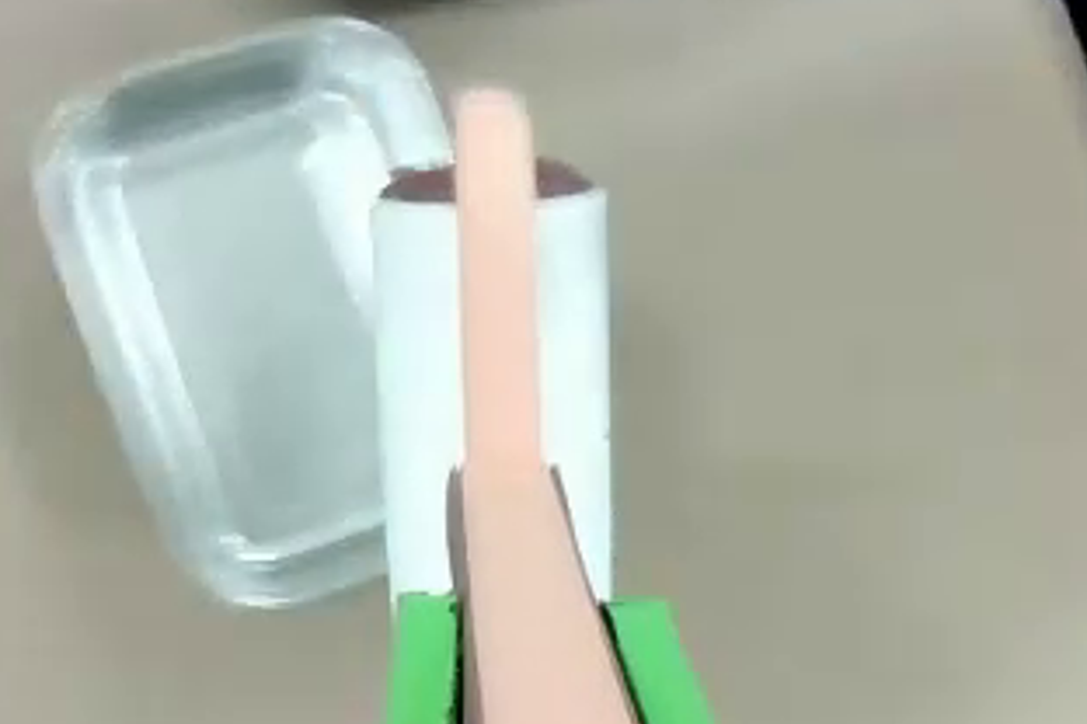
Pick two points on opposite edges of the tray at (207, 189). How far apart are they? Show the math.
Actual span ≈ 18.9 cm
Edge pixels: (204, 52), (377, 571)
Span in the image = √((377 - 204)² + (571 - 52)²) = 547 px
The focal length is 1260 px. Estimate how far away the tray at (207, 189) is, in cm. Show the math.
Distance = focal length × actual span / span in the image = 1260 × 18.9 / 547 = 43.5 cm
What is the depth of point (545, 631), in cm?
13.5
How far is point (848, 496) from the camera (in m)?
0.533
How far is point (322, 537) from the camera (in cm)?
45.8
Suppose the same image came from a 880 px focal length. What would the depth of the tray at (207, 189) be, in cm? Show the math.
Distance = focal length × actual span / span in the image = 880 × 18.9 / 547 = 30.4 cm
